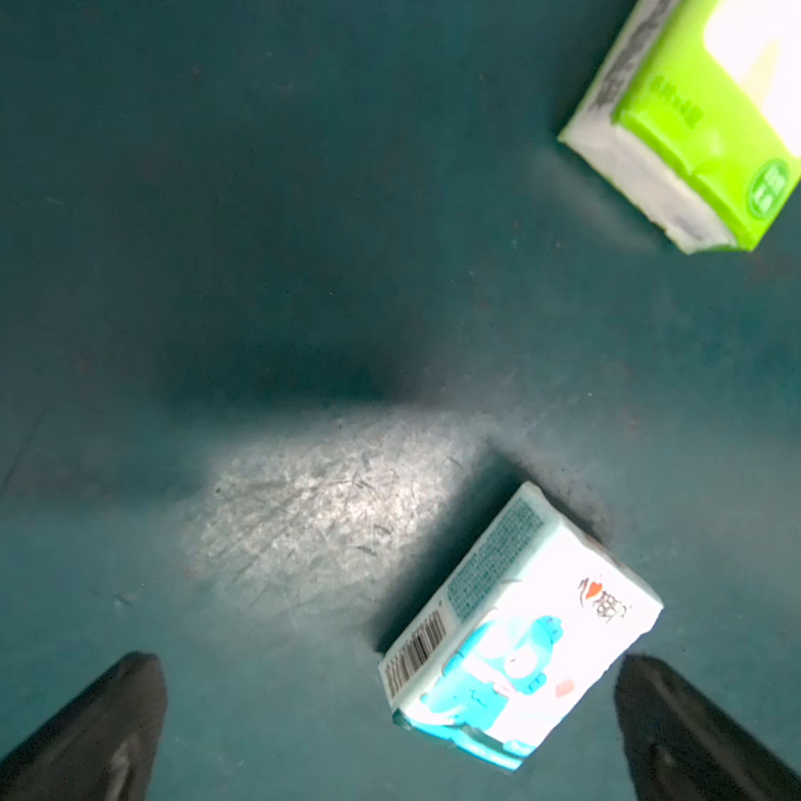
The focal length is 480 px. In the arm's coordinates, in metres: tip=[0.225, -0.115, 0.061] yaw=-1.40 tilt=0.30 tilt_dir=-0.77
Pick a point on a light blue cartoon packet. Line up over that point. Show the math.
Light blue cartoon packet: pixel (539, 610)
Where the gripper would land: (352, 544)
Gap right in the picture ≈ 0.048 m
Gap up in the picture ≈ -0.010 m
Picture right, in the arm's axes = (cos(yaw), sin(yaw)) = (cos(-1.40), sin(-1.40)) = (0.170, -0.985)
Picture up, in the arm's axes = (-sin(yaw), cos(yaw)) = (0.985, 0.170)
Move = gap right · picture right + gap up · picture up = 0.048 · (0.170, -0.985) + (-0.010) · (0.985, 0.170) = (-0.002, -0.049) m
Goal = tip + move = (0.225, -0.115) + (-0.002, -0.049) = (0.223, -0.164) m
Distance to move = √((-0.002)² + (-0.049)²) = 0.049 m
Lined up already (within 0.02 m)? 0.049 ≥ 0.02, so no
